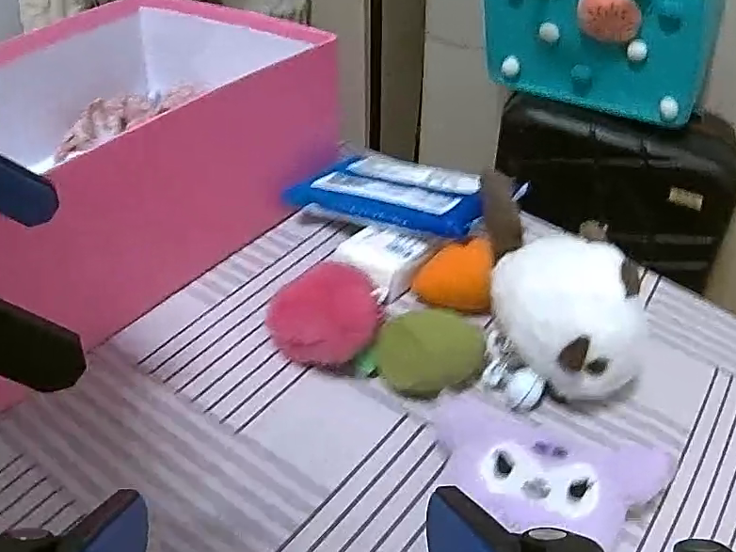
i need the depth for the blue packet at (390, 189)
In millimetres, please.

392 mm.

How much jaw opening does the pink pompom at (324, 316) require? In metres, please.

0.055 m.

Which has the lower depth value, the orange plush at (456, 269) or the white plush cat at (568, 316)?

The white plush cat.

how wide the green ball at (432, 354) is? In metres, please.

0.052 m.

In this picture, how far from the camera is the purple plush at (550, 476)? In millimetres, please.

248 mm.

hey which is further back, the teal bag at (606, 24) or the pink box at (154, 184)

The teal bag.

